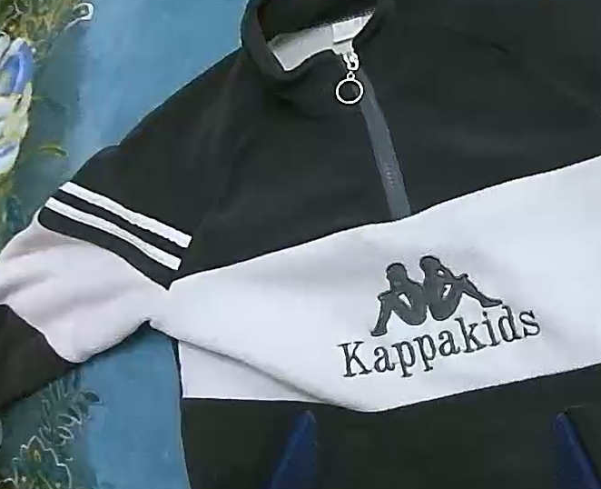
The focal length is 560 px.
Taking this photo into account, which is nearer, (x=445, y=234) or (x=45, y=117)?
(x=445, y=234)

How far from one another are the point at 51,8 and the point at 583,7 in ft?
2.008

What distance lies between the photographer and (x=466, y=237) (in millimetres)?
356

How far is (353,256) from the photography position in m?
0.387

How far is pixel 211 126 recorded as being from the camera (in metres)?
0.449

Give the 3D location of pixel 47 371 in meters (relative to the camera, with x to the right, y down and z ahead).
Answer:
(-0.261, 0.121, 0.508)

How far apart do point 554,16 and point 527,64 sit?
4.4 centimetres

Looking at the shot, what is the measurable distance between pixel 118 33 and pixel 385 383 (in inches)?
17.76

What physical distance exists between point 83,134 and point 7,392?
28.0 centimetres

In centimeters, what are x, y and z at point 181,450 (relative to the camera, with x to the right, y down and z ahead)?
(-11.0, 17.4, 45.2)

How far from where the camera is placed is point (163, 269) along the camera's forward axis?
0.447m

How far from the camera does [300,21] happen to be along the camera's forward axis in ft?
1.361

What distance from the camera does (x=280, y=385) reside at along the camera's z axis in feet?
1.316

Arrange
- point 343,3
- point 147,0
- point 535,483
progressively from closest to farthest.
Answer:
point 535,483, point 343,3, point 147,0

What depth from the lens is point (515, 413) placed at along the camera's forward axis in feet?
1.088

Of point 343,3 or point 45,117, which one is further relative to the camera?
point 45,117

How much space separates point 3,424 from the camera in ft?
1.782

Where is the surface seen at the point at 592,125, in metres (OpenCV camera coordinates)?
(0.192, -0.082, 0.329)

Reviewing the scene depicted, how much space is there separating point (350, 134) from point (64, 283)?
0.975 feet

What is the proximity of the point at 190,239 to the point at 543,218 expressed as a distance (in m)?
0.268

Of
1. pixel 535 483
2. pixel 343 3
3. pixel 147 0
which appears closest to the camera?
pixel 535 483

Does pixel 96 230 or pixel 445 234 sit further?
pixel 96 230

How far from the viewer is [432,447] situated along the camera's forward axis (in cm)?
34.9
